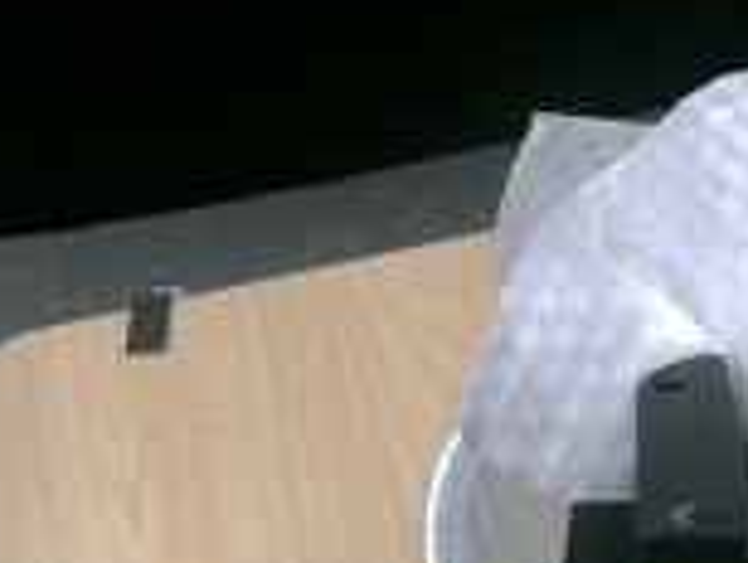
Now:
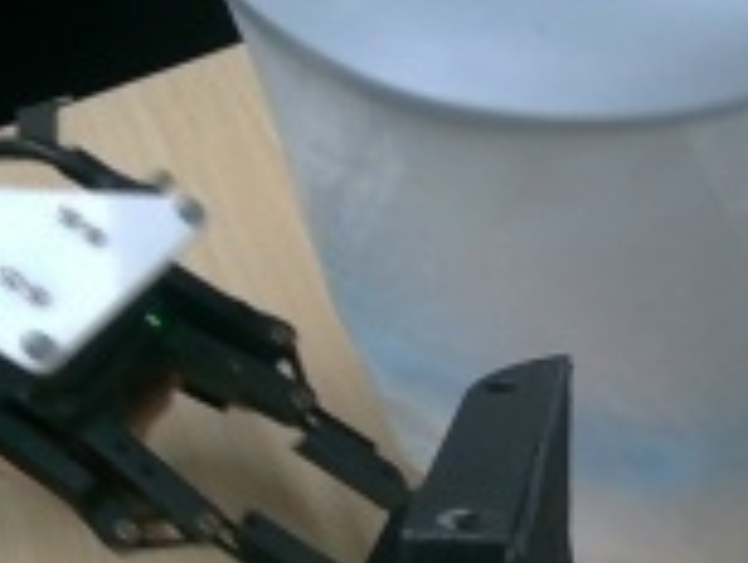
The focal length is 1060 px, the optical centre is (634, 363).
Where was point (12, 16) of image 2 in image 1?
[120, 69]
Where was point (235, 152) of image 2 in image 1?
[336, 392]
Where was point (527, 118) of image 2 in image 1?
out of view
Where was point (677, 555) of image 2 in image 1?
out of view
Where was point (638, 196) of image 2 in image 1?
out of view
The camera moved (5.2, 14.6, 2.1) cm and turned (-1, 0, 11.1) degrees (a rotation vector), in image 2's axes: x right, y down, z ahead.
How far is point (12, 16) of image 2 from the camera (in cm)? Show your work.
Same point in image 1: (120, 69)
Lens distortion: small
Without the rotation = (120, 69) rotated by (1, 0, -11.1) degrees = (69, 154)
Shift in y = 154 − 16 = 138 px
Pixels from centre = 154 − 363 = -209 px
Depth = (focal length × move down − pixels from centre × move ahead) ÷ shift = (1060 × 14.6 − (-209) × 2.1) ÷ 138 = (15476 − (-438.9)) ÷ 138 = 15914.9 ÷ 138 = 115.3 cm
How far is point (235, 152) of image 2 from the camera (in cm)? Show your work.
Same point in image 1: (336, 392)
Lens distortion: small
Without the rotation = (336, 392) rotated by (1, 0, -11.1) degrees = (346, 430)
Shift in y = 430 − 152 = 278 px
Pixels from centre = 430 − 363 = 67 px
Depth = (focal length × move down − pixels from centre × move ahead) ÷ shift = (1060 × 14.6 − 67 × 2.1) ÷ 278 = (15476 − 140.7) ÷ 278 = 15335.3 ÷ 278 = 55.2 cm
